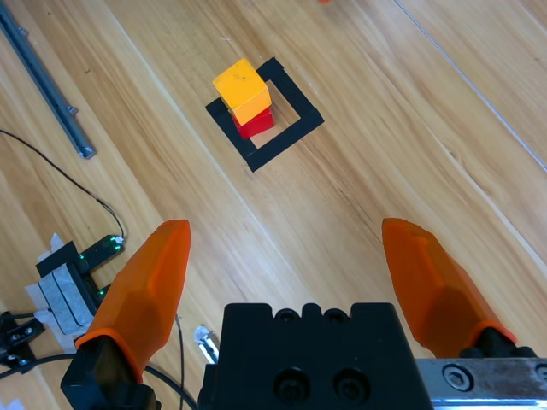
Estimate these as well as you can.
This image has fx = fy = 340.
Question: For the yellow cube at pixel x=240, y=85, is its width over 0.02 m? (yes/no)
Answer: Yes

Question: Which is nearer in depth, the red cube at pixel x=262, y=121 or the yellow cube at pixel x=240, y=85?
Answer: The yellow cube

